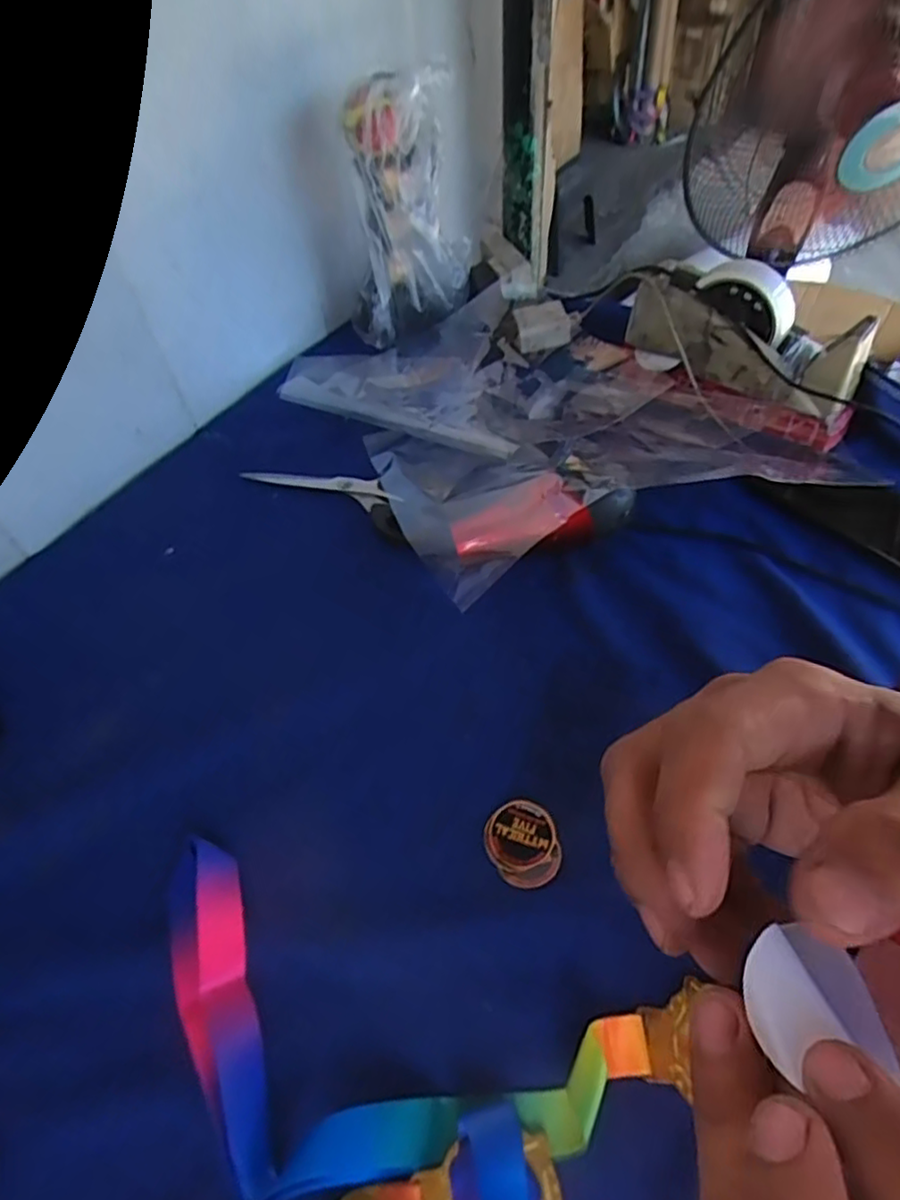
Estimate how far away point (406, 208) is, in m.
0.610
